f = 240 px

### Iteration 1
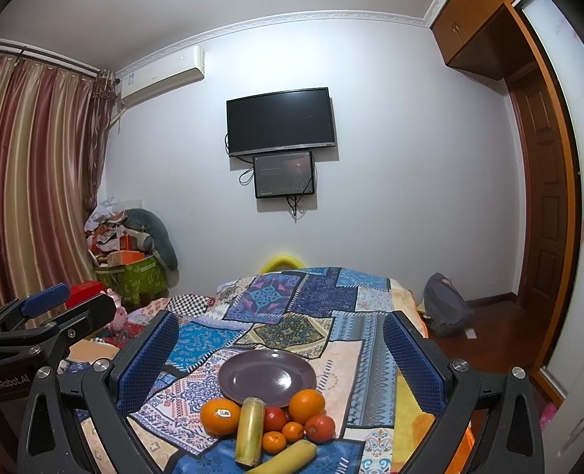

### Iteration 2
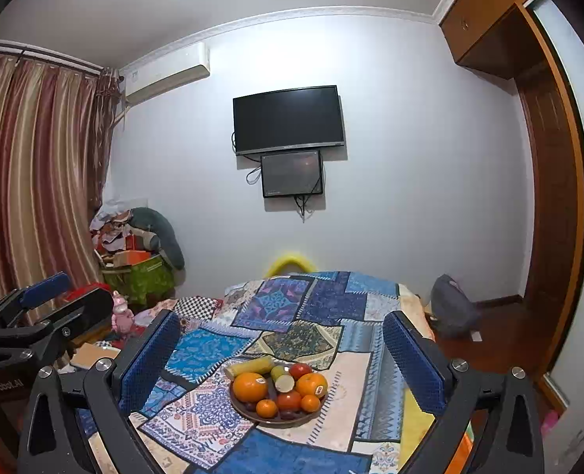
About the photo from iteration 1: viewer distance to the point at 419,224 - 1547 millimeters
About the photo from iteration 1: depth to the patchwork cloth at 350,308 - 707 millimeters
